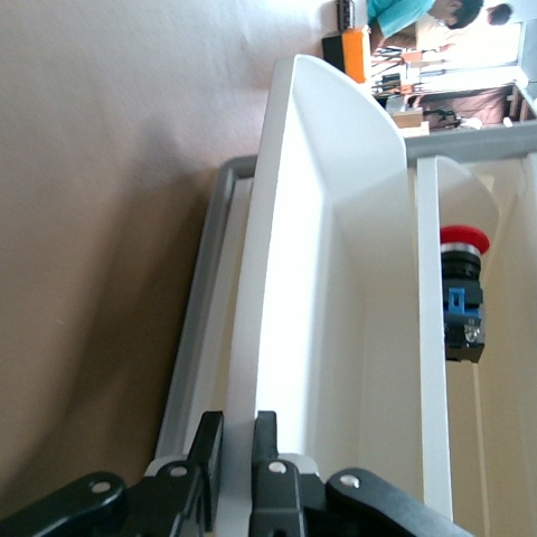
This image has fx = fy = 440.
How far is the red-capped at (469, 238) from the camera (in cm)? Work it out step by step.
Physical size ≈ 3.0 cm
Edge pixels: (441, 231), (489, 243)
Apparent size = √((489 - 441)² + (243 - 231)²) = 49 px
Depth = focal length × physical size / apparent size = 440 × 3.0 / 49 = 26.9 cm
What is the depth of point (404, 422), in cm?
30.7
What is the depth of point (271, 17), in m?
0.444
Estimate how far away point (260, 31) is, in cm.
41.6
